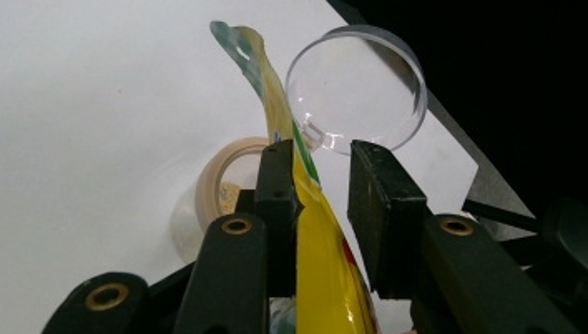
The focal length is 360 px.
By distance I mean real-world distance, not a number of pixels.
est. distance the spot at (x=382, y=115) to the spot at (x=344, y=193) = 16.3 centimeters
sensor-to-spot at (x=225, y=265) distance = 6.4 centimeters
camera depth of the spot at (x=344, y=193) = 36.4 centimeters
